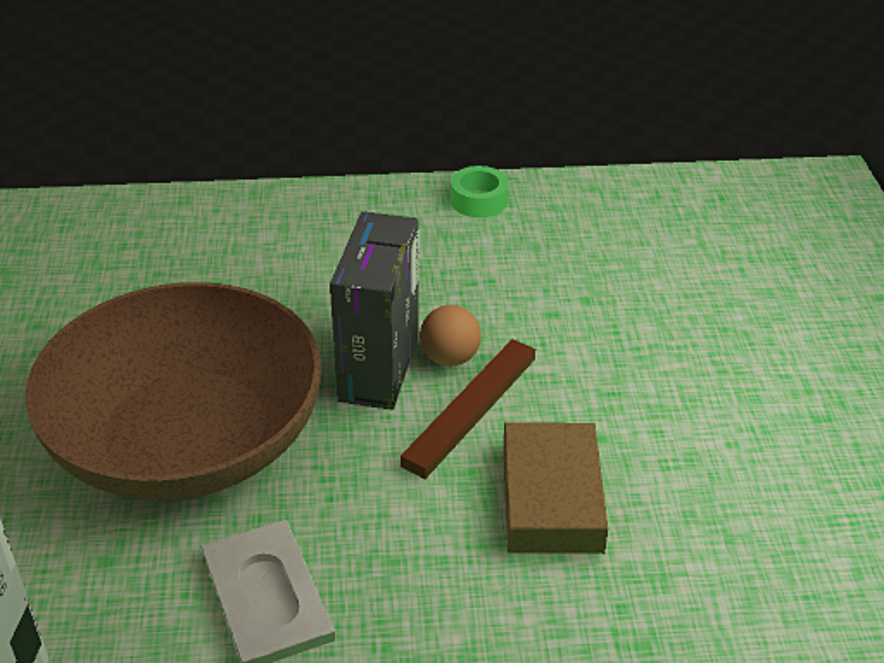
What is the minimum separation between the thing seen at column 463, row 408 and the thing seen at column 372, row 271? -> 33 mm.
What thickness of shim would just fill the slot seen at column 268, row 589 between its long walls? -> 27 mm.
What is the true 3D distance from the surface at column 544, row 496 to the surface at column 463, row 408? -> 102 mm.
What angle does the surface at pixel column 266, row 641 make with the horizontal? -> 0 degrees.
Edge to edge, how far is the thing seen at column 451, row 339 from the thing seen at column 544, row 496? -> 71 mm.
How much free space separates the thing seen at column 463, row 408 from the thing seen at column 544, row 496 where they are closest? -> 26 mm.
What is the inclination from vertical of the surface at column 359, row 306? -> 0 degrees.
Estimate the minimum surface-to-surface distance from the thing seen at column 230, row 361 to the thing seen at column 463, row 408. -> 63 mm.
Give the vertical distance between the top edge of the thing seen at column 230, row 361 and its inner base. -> 48 mm.
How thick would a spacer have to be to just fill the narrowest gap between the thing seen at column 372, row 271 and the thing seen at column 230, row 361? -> 11 mm.
